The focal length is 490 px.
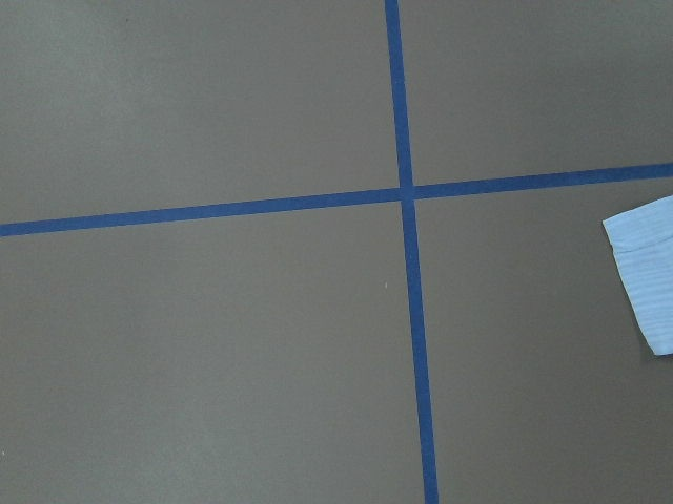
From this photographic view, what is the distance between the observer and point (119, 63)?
391 millimetres

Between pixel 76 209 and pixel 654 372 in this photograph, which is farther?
pixel 76 209

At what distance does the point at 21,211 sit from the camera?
39.9 centimetres

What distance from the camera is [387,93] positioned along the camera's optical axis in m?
0.367

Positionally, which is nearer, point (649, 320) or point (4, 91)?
point (649, 320)

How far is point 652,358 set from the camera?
1.131ft

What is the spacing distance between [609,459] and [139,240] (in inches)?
15.21

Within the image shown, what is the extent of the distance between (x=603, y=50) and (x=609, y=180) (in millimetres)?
94

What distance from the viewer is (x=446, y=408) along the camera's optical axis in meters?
0.360

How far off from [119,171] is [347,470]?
293 mm

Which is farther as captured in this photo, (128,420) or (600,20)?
(128,420)

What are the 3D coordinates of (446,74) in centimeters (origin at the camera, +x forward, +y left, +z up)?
(36.3, -8.1, 13.4)

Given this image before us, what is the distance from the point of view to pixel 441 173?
362mm

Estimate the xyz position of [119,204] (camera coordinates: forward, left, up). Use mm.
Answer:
(389, 173, 40)

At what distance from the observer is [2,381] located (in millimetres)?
399

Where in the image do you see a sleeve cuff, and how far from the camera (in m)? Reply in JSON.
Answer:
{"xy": [644, 272], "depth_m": 0.343}

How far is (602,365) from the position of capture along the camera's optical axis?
0.348 meters

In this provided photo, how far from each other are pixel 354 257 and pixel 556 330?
0.507 ft
